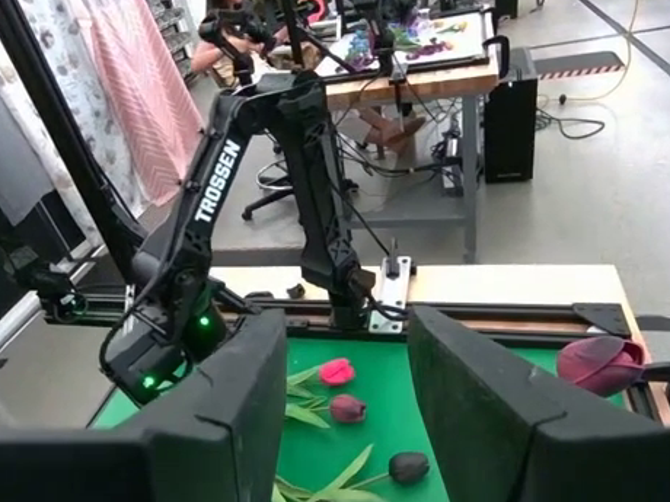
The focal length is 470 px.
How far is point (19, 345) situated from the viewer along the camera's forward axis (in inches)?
92.42

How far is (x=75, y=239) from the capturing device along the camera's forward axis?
286.6cm

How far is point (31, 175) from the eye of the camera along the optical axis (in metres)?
2.476

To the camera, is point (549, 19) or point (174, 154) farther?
point (549, 19)

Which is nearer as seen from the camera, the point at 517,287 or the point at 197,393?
the point at 197,393

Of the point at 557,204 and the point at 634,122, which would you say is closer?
the point at 557,204

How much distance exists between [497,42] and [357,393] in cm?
170.1

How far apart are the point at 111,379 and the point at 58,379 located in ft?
6.459

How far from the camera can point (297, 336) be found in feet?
2.616

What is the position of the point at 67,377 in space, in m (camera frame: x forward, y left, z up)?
(2.083, 1.247, -0.592)

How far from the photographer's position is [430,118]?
9.548 feet

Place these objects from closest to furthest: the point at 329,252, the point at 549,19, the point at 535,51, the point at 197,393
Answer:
the point at 197,393
the point at 329,252
the point at 535,51
the point at 549,19

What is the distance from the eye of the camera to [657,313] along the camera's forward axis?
5.854 feet

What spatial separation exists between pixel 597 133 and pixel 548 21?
268.1cm

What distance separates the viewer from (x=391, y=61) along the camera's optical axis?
1.913 m

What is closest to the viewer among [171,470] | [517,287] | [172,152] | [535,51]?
[171,470]

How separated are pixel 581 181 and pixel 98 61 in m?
2.915

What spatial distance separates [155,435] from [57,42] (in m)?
3.205

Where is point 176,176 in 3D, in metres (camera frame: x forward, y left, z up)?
(3.397, 1.173, 0.549)

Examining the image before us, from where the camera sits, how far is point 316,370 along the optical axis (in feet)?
2.322

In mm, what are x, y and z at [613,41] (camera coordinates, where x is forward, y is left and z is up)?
(4186, -2352, 1777)

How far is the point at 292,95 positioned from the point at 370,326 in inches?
15.05

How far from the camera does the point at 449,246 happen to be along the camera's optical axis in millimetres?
2240
